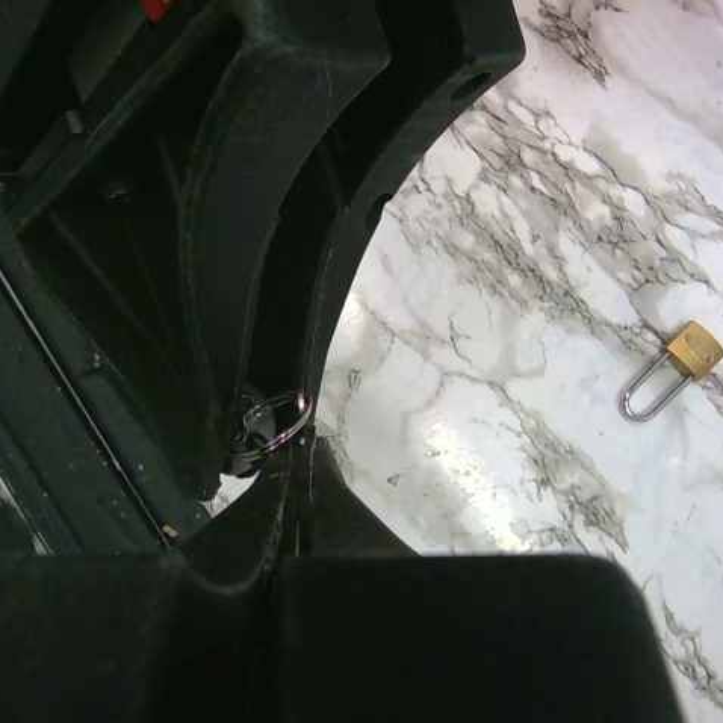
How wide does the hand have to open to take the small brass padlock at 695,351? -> 2.3 cm wide.
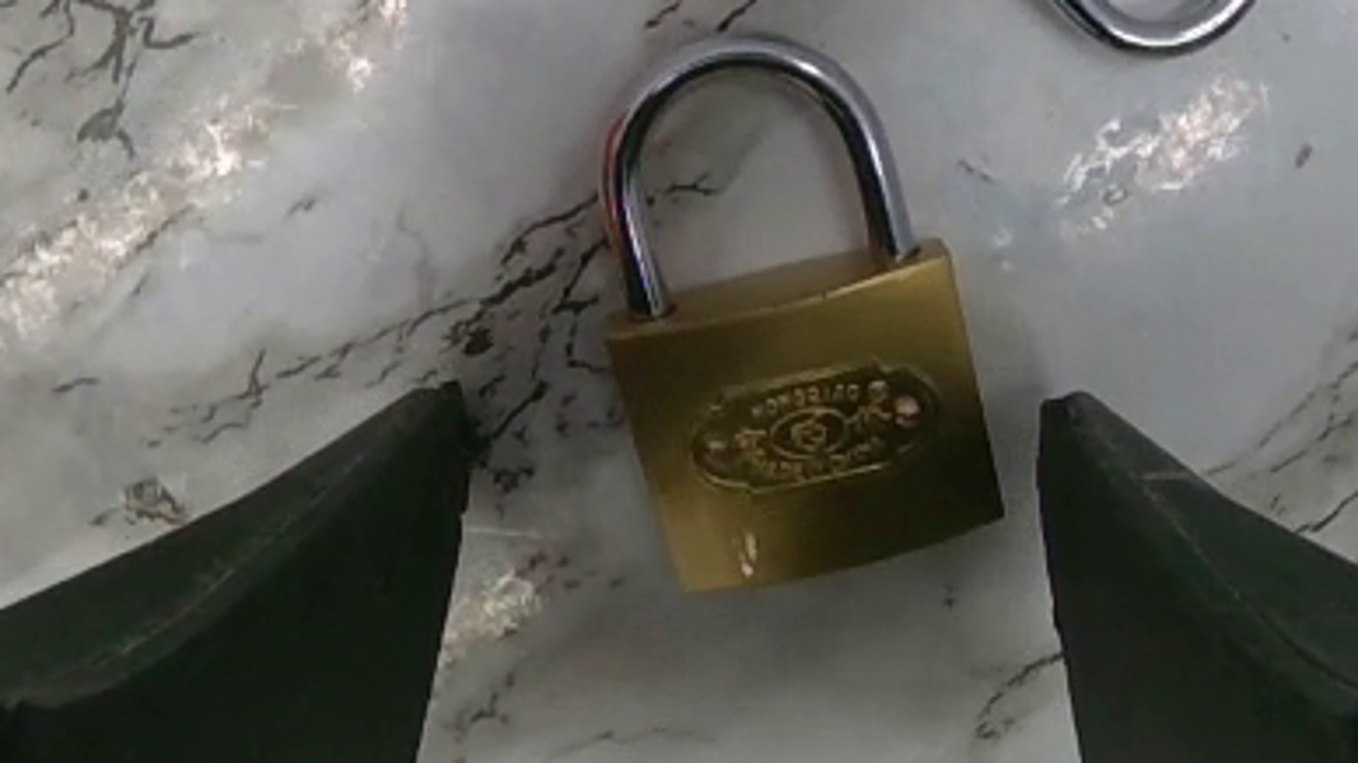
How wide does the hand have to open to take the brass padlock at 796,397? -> 3.5 cm wide.
